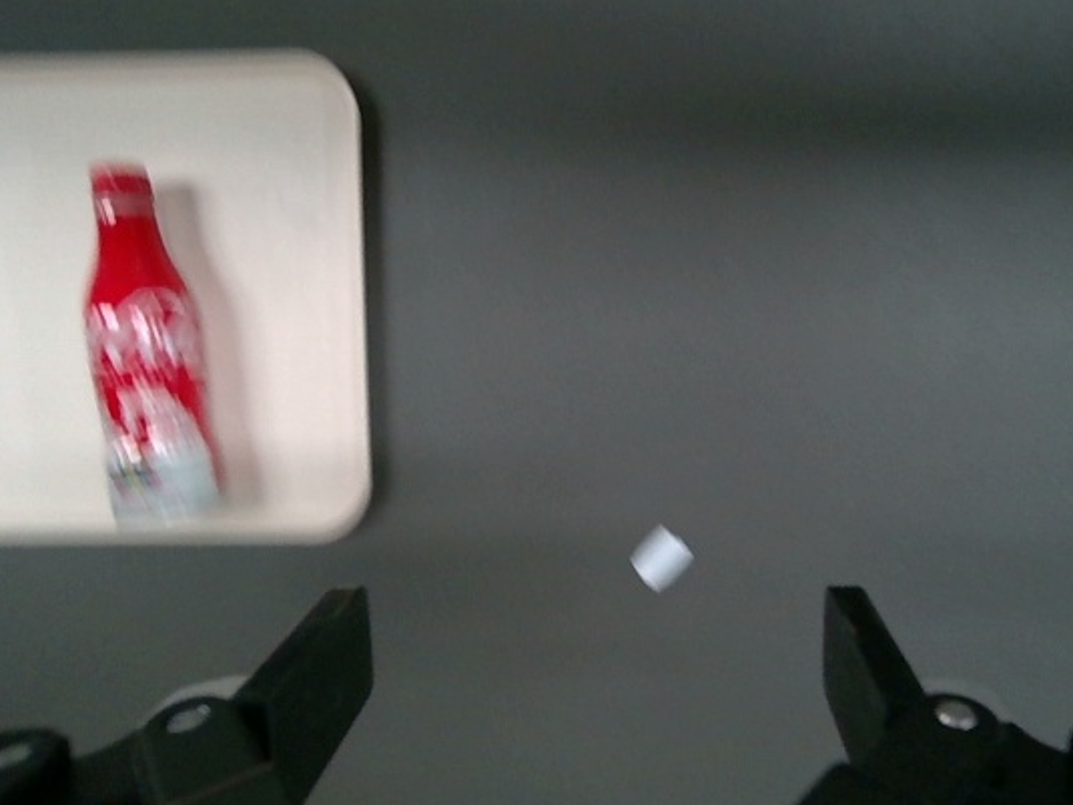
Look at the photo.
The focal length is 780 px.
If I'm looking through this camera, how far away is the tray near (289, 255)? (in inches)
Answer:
approximately 17.4in
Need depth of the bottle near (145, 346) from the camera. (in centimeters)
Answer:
approximately 40.5cm
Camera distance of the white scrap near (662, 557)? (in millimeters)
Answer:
approximately 439mm
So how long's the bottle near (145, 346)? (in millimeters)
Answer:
approximately 188mm
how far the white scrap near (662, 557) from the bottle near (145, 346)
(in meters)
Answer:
approximately 0.301m
